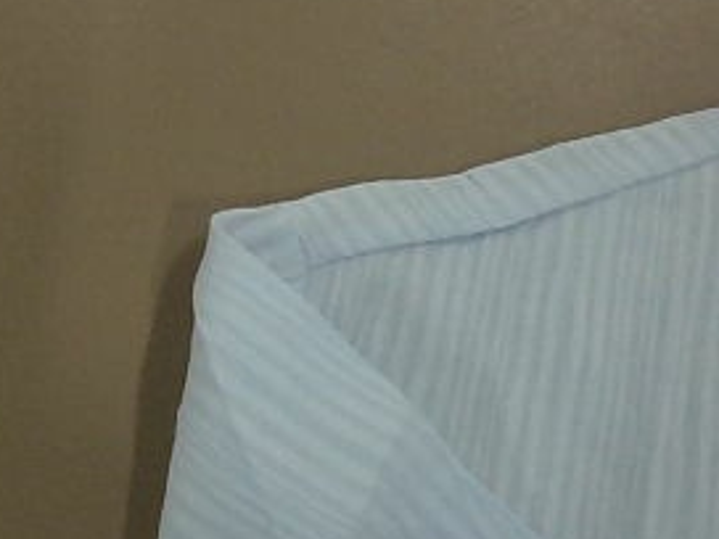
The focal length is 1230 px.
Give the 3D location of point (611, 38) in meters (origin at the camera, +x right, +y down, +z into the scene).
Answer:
(0.060, -0.056, 0.303)

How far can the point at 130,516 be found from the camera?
0.25 meters

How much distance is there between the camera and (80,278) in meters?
0.26

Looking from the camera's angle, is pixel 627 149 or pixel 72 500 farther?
pixel 627 149

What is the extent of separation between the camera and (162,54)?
273 millimetres

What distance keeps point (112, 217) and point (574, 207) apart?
0.348ft

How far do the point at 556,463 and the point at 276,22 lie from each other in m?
0.12

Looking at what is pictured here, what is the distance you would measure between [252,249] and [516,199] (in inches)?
2.50

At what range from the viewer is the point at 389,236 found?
0.901 feet

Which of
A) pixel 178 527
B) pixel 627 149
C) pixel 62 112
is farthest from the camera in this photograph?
pixel 627 149

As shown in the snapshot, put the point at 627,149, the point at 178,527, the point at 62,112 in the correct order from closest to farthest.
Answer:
1. the point at 178,527
2. the point at 62,112
3. the point at 627,149

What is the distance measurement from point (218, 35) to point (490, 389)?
0.10 m

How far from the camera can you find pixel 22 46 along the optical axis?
265mm

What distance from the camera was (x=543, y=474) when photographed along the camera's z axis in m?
0.27

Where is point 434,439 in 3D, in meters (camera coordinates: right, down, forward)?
(0.016, 0.036, 0.260)

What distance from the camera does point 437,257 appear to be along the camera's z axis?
27.7 centimetres

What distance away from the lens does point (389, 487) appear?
0.836 feet

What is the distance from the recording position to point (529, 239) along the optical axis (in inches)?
11.17

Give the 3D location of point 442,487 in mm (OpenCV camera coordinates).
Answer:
(17, 46, 258)

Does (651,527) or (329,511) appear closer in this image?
(329,511)

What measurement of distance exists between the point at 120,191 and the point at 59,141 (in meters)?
0.02

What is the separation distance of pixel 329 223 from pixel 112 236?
0.05 m

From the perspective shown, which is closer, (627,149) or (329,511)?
(329,511)
